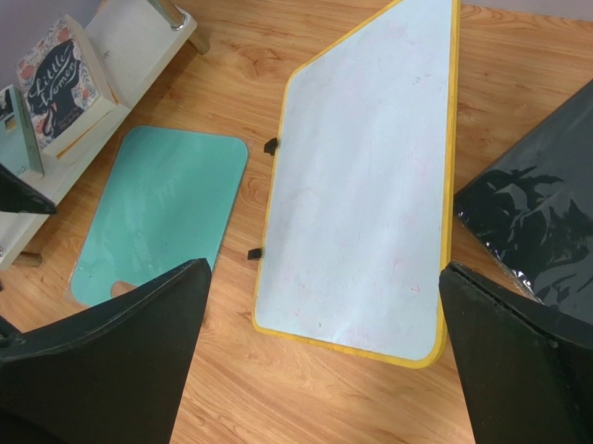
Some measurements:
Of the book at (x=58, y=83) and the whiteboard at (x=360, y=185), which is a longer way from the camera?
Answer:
book
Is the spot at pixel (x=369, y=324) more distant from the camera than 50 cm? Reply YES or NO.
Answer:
NO
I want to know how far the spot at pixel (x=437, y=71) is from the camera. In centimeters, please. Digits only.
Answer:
32.3
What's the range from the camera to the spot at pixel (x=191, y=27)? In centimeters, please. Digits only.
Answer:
62.6
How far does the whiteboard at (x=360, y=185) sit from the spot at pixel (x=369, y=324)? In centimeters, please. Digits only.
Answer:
13.3
